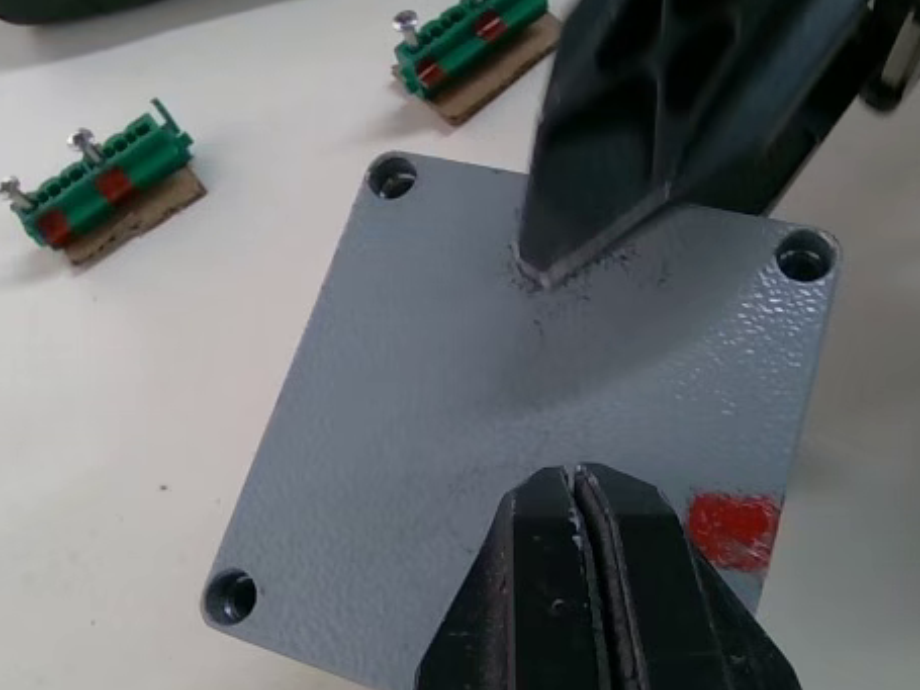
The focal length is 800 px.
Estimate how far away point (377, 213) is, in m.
0.127
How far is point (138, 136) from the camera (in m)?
0.209
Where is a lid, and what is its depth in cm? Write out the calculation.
Position in the image: (455, 434)
Endpoints: (284, 384), (781, 505)
Size in pixels = √((781 − 284)² + (505 − 384)²) = 512 px
Actual size ≈ 7.1 cm
Distance from the camera = focal length × actual size / size in pixels = 800 × 7.1 / 512 = 11.1 cm
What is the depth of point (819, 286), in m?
0.108
